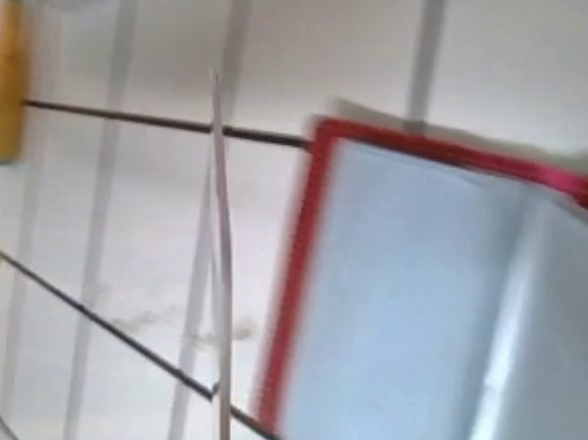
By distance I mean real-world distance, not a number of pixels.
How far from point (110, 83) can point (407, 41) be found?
19.9 centimetres

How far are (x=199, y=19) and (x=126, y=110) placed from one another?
2.71 inches

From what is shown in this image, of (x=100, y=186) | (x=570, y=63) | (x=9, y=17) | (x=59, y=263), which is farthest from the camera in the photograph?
(x=9, y=17)

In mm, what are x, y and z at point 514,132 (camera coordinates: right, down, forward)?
(54, -22, 206)

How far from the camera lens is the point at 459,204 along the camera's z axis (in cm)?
20.7

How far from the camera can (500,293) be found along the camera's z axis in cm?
20.1

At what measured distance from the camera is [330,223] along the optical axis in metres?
0.24

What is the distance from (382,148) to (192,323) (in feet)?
0.41

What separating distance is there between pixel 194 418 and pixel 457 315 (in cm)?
14.5

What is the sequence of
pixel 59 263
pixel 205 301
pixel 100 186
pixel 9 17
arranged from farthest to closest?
1. pixel 9 17
2. pixel 59 263
3. pixel 100 186
4. pixel 205 301

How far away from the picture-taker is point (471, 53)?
0.22 m

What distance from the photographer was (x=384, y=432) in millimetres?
216

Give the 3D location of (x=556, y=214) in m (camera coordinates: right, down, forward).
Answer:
(0.061, -0.001, 0.194)

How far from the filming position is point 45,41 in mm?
464

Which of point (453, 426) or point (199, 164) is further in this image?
point (199, 164)

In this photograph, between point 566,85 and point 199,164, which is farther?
point 199,164

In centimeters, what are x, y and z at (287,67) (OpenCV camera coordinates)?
(-0.3, -5.3, 27.9)

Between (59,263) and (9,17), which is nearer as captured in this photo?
(59,263)

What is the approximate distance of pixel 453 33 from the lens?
22.3 centimetres

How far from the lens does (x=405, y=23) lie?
0.24 meters

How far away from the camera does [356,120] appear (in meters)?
0.25

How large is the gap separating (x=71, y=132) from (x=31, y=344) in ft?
0.42

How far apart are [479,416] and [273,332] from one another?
8.2 centimetres
